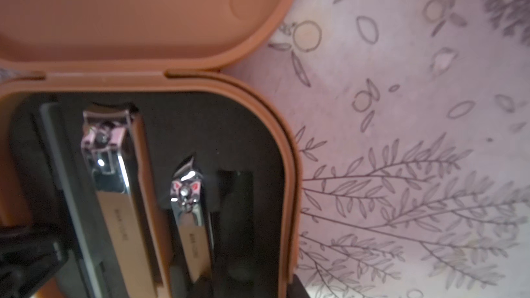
- Quick check: how far is the small clipper at [187, 205] from the brown nail clipper set case at [117, 43]?
Options: 32 millimeters | 54 millimeters | 89 millimeters | 148 millimeters
- 54 millimeters
- Estimate the distance between the camera and the brown nail clipper set case.
Options: 102 millimeters | 48 millimeters | 150 millimeters | 70 millimeters
- 70 millimeters
- Find the true width of the small clipper at [187, 205]. Report lengths in mm.
- 11 millimeters
- Camera-to-small clipper at [187, 205] range?
Options: 139 millimeters | 76 millimeters | 42 millimeters
- 76 millimeters
- How long is the small clipper at [187, 205] in reality?
Options: 44 millimeters | 68 millimeters
- 44 millimeters
